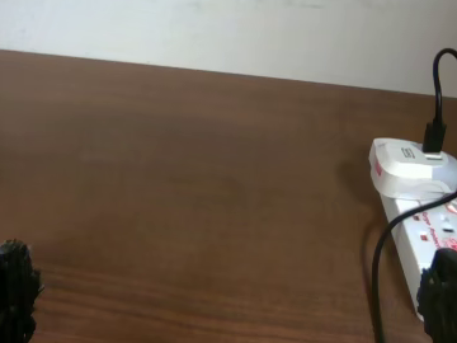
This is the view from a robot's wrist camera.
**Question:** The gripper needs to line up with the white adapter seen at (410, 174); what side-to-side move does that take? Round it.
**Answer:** 0.15 m to the right

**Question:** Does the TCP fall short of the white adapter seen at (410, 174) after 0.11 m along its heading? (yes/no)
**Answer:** yes

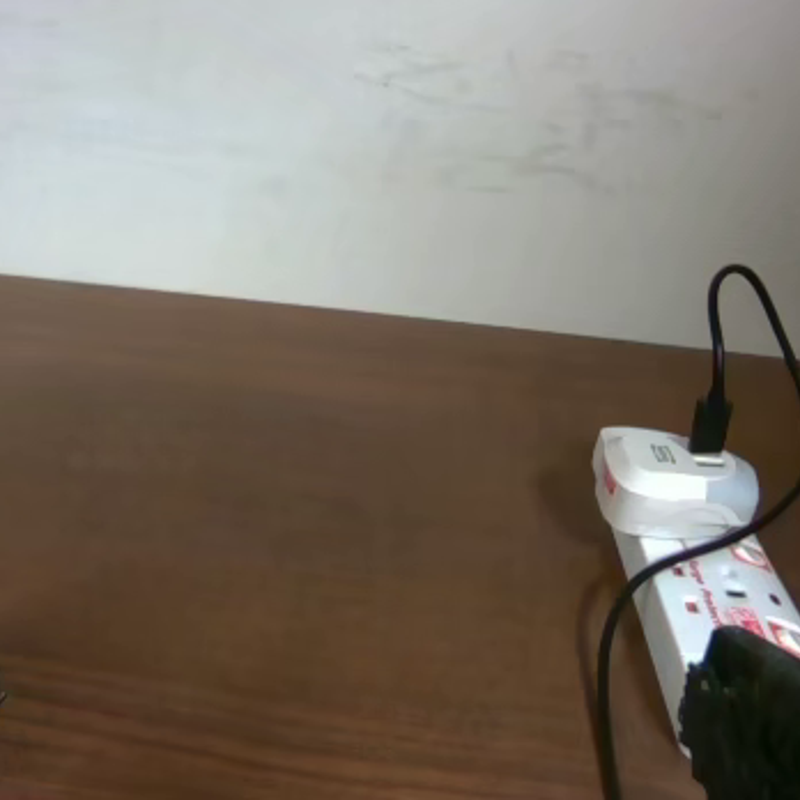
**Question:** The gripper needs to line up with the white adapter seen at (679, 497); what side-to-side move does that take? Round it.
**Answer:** 0.15 m to the right

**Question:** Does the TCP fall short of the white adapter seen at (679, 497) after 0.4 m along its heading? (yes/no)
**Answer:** no

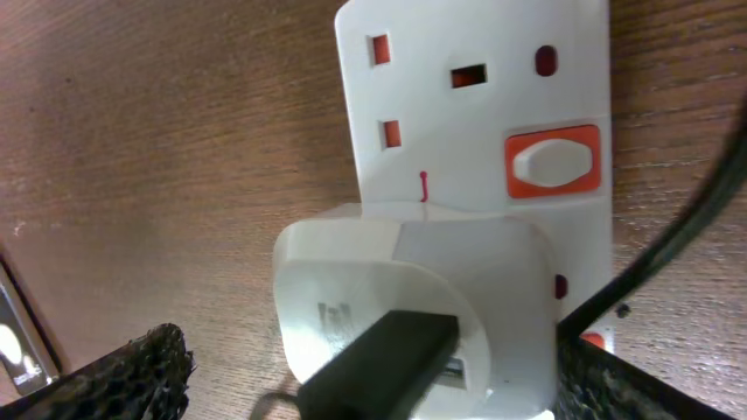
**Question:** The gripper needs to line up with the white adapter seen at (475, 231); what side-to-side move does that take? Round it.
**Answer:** 0.02 m to the right

